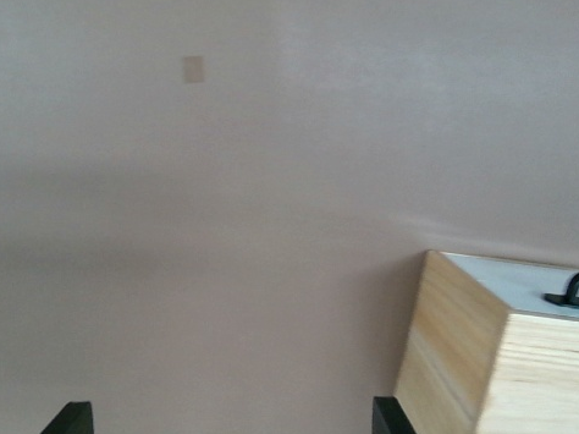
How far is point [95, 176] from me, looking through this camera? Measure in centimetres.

57.2 cm

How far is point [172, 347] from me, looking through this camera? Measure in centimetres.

62.8 cm

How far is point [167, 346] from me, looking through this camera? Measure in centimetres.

62.7 cm

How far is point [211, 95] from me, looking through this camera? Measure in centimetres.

56.2 cm

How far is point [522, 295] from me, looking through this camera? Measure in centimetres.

46.0 cm

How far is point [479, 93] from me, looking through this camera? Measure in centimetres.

58.4 cm

